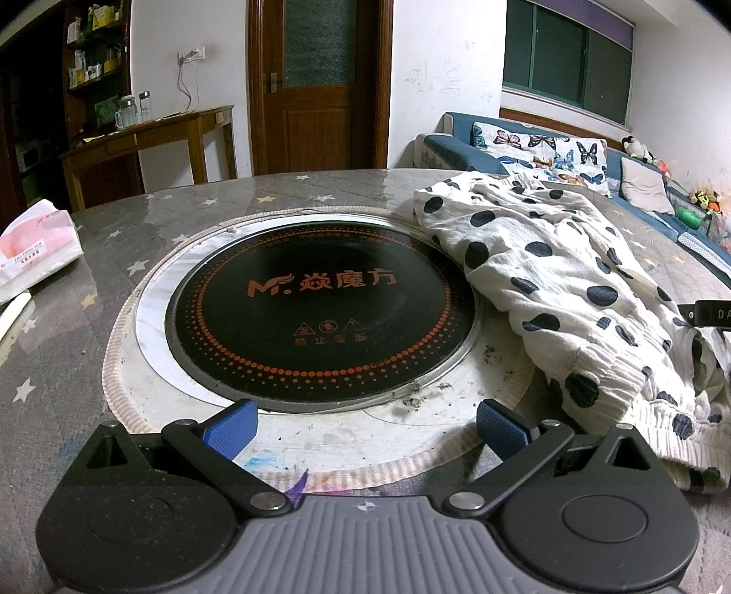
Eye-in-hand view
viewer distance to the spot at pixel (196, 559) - 3.9 cm
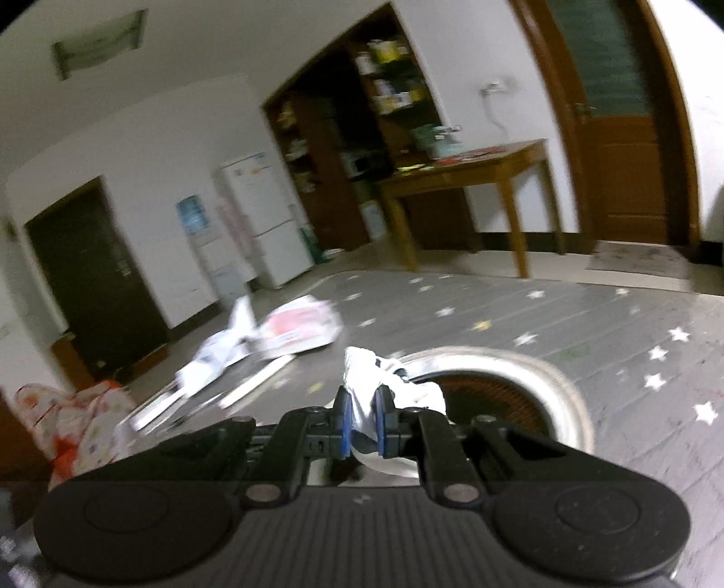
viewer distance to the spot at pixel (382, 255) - 321.4 cm
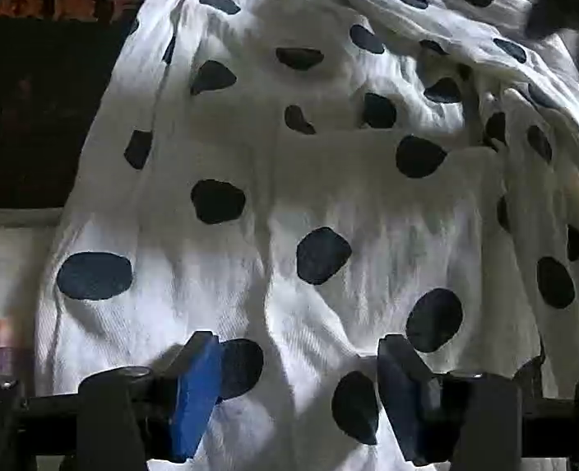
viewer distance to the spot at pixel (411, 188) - 22.5 cm
